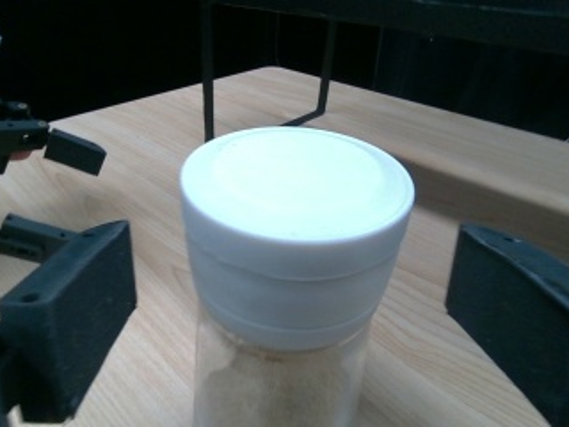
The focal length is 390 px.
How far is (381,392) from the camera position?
0.473 ft

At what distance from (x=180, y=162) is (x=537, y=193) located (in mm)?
246

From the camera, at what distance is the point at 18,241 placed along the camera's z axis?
151 millimetres

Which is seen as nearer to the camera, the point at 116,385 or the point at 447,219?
the point at 116,385

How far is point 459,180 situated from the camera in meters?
0.281

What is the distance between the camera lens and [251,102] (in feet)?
1.273

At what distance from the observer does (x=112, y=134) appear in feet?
1.005

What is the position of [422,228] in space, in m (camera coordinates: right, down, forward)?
(0.080, 0.009, 0.231)

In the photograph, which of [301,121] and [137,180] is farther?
[301,121]

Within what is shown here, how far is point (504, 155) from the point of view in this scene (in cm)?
31.9

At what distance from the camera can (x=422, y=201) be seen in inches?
10.05

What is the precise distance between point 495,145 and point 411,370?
0.827ft

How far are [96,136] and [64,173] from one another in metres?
0.062

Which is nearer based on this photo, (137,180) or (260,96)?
(137,180)

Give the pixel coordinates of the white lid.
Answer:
(297, 191)

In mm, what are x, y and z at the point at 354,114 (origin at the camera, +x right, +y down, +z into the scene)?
(67, -95, 376)

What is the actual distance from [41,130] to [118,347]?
0.115 metres

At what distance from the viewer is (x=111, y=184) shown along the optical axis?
24.5 cm

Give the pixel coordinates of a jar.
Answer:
(292, 267)
